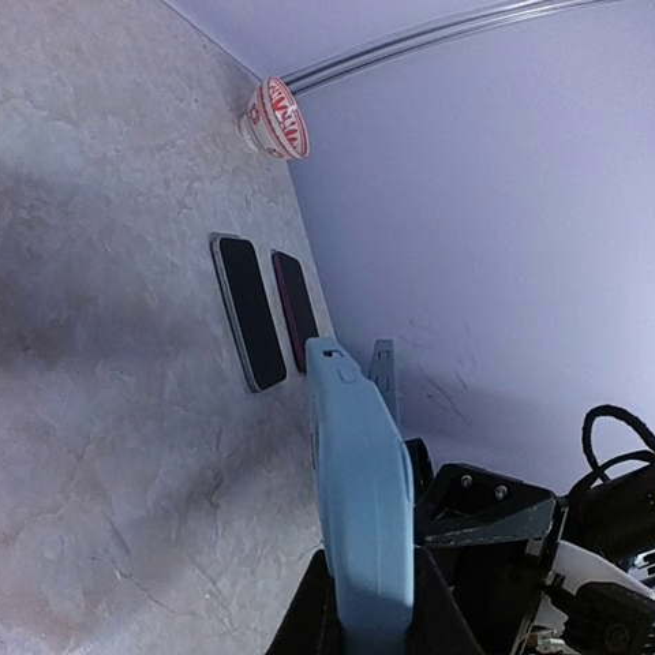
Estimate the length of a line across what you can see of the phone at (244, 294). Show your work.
True size ≈ 14.6 cm
Edges: (229, 236), (268, 387)
Size in pixels = √((268 - 229)² + (387 - 236)²) = 156 px
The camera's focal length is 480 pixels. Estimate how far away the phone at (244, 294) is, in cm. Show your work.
Distance = focal length × true size / size in pixels = 480 × 14.6 / 156 = 44.9 cm
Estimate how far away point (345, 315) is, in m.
0.78
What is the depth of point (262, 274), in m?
0.51
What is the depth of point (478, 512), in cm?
21.5
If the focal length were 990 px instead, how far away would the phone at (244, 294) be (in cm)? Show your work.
Distance = focal length × true size / size in pixels = 990 × 14.6 / 156 = 92.7 cm
